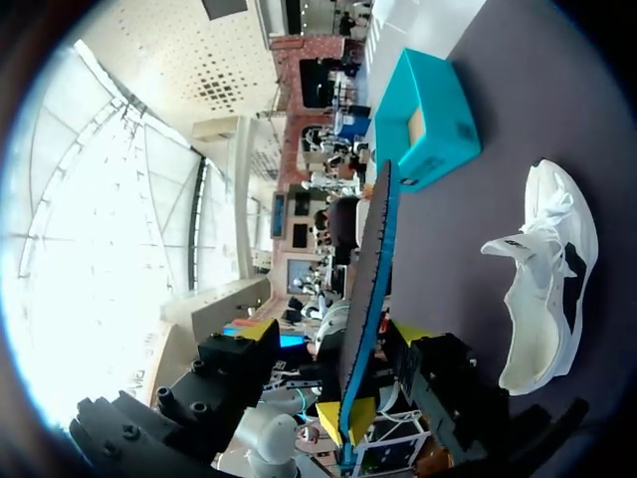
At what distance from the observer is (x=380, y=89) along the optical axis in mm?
3218

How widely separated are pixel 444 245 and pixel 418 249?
160 millimetres

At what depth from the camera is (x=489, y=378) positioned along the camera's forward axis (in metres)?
0.252

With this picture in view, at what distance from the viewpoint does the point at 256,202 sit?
25.325ft

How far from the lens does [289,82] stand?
16.836 ft

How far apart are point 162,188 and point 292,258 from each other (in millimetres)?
5505

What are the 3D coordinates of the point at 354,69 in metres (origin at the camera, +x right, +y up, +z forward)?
(0.613, 4.985, 4.390)

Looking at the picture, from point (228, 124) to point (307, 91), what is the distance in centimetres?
309.6

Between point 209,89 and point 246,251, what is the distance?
6484mm

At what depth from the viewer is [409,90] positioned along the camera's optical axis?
1.605 ft

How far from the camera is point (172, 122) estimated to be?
549.7 cm

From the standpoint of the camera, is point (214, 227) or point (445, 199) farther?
point (214, 227)

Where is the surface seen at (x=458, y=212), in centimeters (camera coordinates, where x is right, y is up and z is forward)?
(29.8, 7.6, 43.2)

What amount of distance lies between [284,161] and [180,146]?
4439 mm

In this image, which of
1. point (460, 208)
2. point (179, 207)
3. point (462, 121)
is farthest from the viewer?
point (179, 207)

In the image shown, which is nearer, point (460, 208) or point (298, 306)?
point (460, 208)

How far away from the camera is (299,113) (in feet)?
19.689

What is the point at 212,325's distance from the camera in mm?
6234

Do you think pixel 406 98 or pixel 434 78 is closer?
pixel 434 78

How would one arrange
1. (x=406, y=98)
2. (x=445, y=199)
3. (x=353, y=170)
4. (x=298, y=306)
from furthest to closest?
(x=353, y=170), (x=298, y=306), (x=406, y=98), (x=445, y=199)

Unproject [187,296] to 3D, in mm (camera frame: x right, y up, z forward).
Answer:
(-5453, -1929, 6308)

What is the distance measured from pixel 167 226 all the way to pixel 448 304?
8.240 metres

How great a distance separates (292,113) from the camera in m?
5.951
